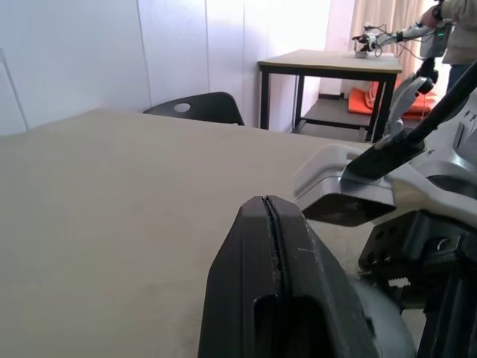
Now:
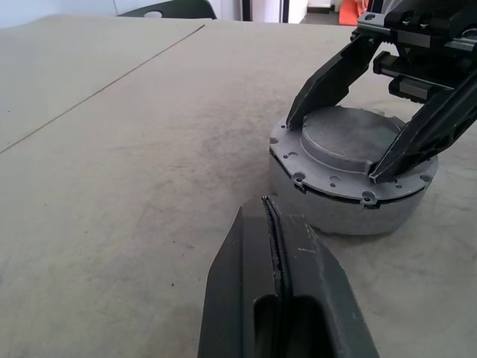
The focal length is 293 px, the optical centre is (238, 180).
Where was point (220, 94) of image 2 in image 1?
[243, 200]
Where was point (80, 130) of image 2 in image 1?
[118, 231]
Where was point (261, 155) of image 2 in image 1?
hidden
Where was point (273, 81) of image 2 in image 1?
[290, 188]
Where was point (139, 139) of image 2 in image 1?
[170, 244]
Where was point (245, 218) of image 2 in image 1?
on the gripper
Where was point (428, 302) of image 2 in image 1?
out of view
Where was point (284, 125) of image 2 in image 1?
hidden
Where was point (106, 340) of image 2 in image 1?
out of view
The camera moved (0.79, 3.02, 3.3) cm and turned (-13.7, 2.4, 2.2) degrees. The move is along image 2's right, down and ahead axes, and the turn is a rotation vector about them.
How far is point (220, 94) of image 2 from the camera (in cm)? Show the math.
In image 1: (243, 200)
Lens distortion: small
Corrected for the turn = (243, 200) rotated by (13.7, -2.4, -2.2) degrees = (230, 129)
Disparity in y = 129 - 94 = 35 px
Pixels from centre = 129 - 180 = -51 px
Depth = (focal length · move down - pixels from centre · move ahead) / disparity = (293 · 3.02 - (-51) · 3.3) / 35 = (884.86 - (-168.3)) / 35 = 1053.16 / 35 = 30.1 cm
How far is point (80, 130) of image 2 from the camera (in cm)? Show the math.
In image 1: (118, 231)
Lens distortion: small
Corrected for the turn = (118, 231) rotated by (13.7, -2.4, -2.2) degrees = (106, 166)
Disparity in y = 166 - 130 = 36 px
Pixels from centre = 166 - 180 = -14 px
Depth = (focal length · move down - pixels from centre · move ahead) / disparity = (293 · 3.02 - (-14) · 3.3) / 36 = (884.86 - (-46.2)) / 36 = 931.06 / 36 = 25.9 cm
